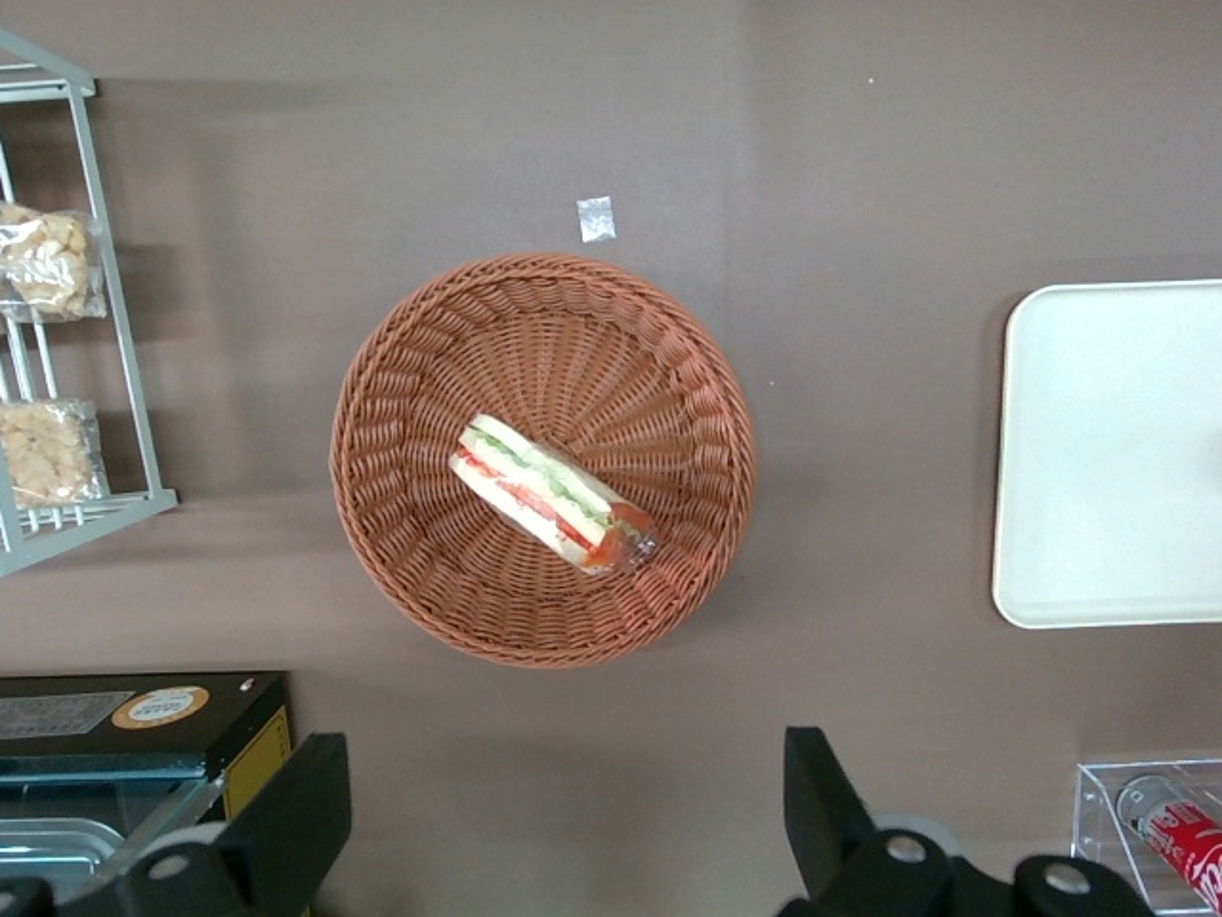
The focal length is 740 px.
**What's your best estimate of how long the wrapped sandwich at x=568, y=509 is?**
around 150mm

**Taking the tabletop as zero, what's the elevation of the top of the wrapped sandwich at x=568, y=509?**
around 127mm

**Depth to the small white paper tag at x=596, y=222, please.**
around 538mm

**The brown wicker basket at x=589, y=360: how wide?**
around 291mm

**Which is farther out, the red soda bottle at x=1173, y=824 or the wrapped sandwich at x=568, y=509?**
the red soda bottle

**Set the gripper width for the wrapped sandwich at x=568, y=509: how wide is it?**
around 53mm

